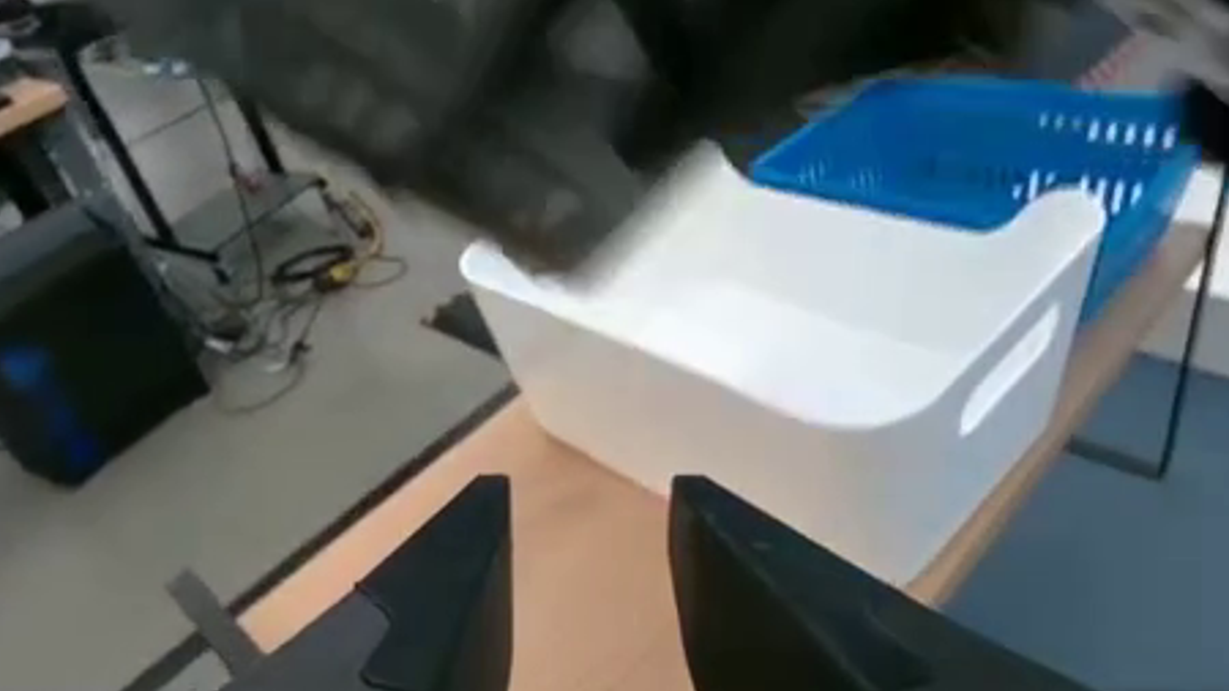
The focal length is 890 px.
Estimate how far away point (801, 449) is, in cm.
25.4
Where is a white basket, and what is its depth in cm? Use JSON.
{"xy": [804, 350], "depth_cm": 37.8}
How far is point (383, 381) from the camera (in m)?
2.294
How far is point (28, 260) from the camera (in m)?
2.165
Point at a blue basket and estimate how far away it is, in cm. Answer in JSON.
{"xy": [943, 151], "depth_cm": 43.6}
